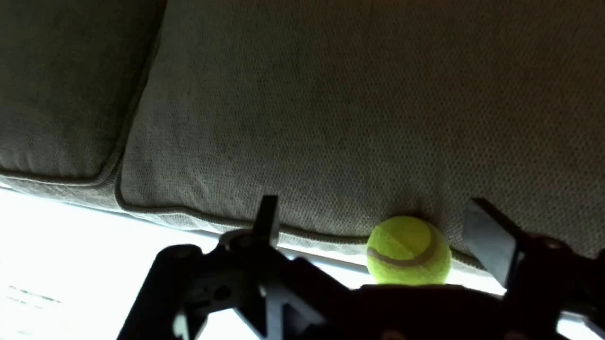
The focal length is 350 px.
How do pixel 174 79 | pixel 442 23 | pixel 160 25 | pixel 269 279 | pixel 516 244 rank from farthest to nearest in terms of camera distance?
1. pixel 160 25
2. pixel 174 79
3. pixel 442 23
4. pixel 516 244
5. pixel 269 279

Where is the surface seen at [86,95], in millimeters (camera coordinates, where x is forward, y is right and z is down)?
(394, -248, -86)

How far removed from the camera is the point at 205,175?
32.4cm

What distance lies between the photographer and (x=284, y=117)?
282 mm

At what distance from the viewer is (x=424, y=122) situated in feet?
0.800

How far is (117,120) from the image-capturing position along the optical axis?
397mm

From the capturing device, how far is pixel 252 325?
10.8 cm

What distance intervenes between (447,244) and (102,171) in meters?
0.364

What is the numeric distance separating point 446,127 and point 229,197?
19.7 cm

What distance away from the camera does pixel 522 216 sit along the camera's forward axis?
0.752ft

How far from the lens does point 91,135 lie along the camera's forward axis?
389 mm

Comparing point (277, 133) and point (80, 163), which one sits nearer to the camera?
point (277, 133)

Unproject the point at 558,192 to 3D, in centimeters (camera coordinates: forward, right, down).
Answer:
(21.7, 15.8, 1.3)

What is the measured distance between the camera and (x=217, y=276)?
0.365ft

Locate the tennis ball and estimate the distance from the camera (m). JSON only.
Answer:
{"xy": [409, 252], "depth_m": 0.240}

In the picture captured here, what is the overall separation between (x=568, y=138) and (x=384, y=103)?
115mm

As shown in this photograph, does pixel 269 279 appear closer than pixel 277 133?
Yes

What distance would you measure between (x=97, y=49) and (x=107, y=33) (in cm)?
2.3
